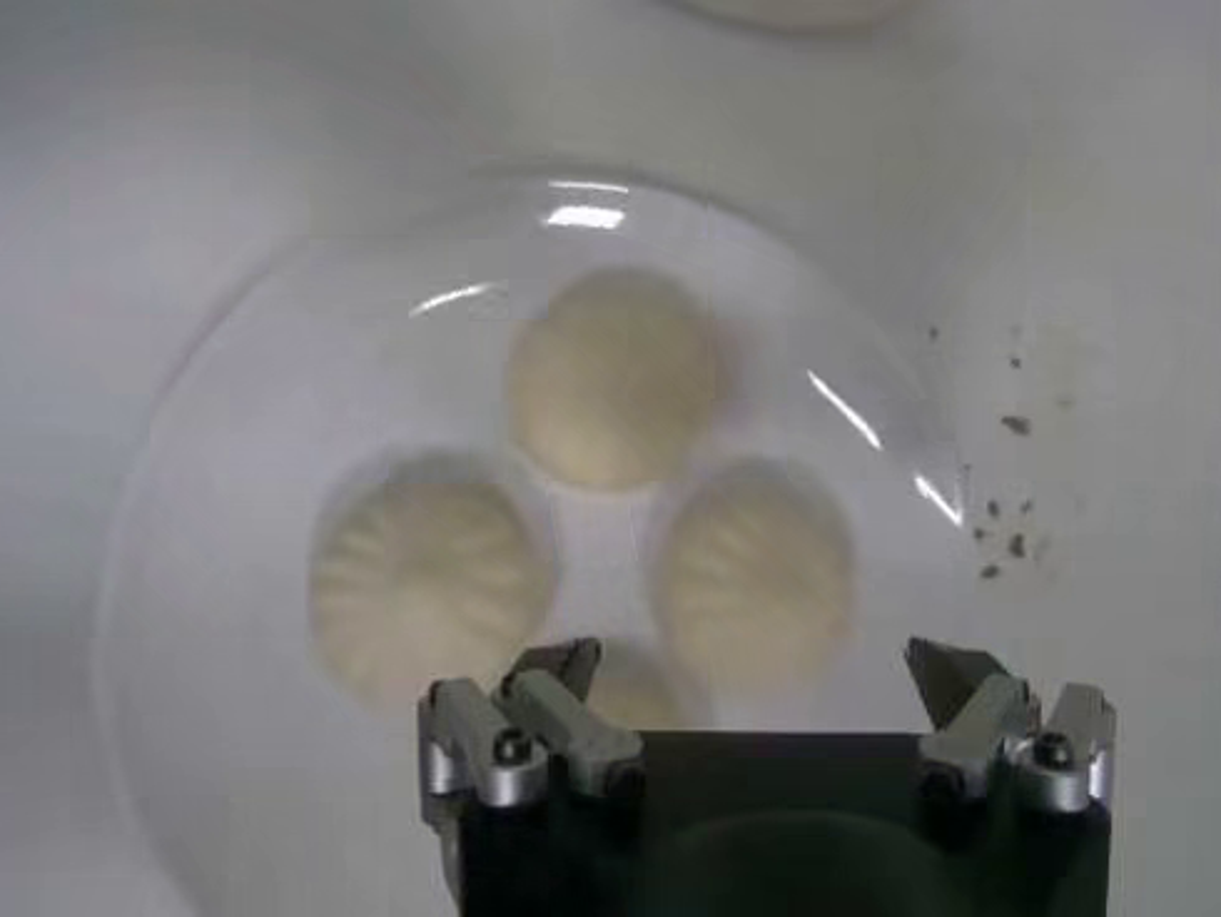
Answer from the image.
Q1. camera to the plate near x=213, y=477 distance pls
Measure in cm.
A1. 28.2

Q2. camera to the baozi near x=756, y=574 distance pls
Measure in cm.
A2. 32.6

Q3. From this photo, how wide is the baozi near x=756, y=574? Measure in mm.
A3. 82

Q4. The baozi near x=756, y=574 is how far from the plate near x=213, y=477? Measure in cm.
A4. 20.0

